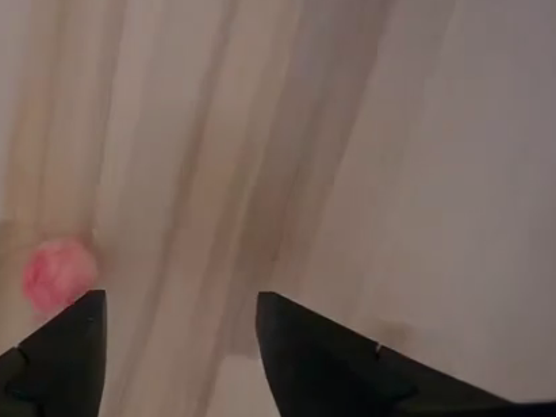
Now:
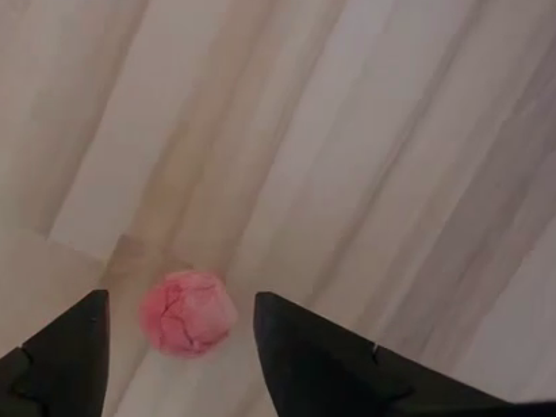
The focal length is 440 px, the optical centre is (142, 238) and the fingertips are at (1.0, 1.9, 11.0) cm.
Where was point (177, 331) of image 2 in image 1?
[46, 292]
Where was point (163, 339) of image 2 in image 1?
[39, 301]
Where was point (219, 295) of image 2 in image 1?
[79, 256]
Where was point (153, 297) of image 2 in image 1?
[28, 268]
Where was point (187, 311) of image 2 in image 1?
[52, 274]
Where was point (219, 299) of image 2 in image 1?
[79, 259]
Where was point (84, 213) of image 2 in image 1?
out of view
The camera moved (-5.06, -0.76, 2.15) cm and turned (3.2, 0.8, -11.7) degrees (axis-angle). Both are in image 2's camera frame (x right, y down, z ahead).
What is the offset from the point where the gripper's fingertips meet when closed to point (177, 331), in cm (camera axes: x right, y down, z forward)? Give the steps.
In image 1: (46, 292)
Lens distortion: small
Without the rotation = (46, 292) rotated by (-3.2, -0.8, 11.7) degrees = (27, 296)
Parallax in x = 27 - 177 = -150 px
Pixels from centre = 27 - 142 = -115 px
Depth = (focal length * move right - pixels from centre * move ahead) / parallax = (440 * (-5.06) - (-115) * 2.15) / (-150) = (-2226.4 - (-247.25)) / (-150) = -1979.15 / (-150) = 13.2 cm
Right of the camera = (x - centre x) * depth / focal length = (177 - 142) * 13.2 / 440 = 1.1 cm
Down from the camera = (y - centre y) * depth / focal length = (331 - 238) * 13.2 / 440 = 2.8 cm
Offset = (right, down, depth) - fingertips = (1.1, 2.8, 13.2) - (1.0, 1.9, 11.0) = (0.1, 0.9, 2.2) cm
Between the fingers? no
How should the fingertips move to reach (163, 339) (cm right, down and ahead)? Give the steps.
In image 1: (39, 301)
Lens distortion: small
Without the rotation = (39, 301) rotated by (-3.2, -0.8, 11.7) degrees = (18, 303)
Parallax in x = 18 - 163 = -145 px
Pixels from centre = 18 - 142 = -124 px
Depth = (focal length * move right - pixels from centre * move ahead) / parallax = (440 * (-5.06) - (-124) * 2.15) / (-145) = (-2226.4 - (-266.6)) / (-145) = -1959.8 / (-145) = 13.5 cm
Right of the camera = (x - centre x) * depth / focal length = (163 - 142) * 13.5 / 440 = 0.6 cm
Down from the camera = (y - centre y) * depth / focal length = (339 - 238) * 13.5 / 440 = 3.1 cm
Offset = (right, down, depth) - fingertips = (0.6, 3.1, 13.5) - (1.0, 1.9, 11.0) = (-0.4, 1.2, 2.5) cm
Between the fingers? no
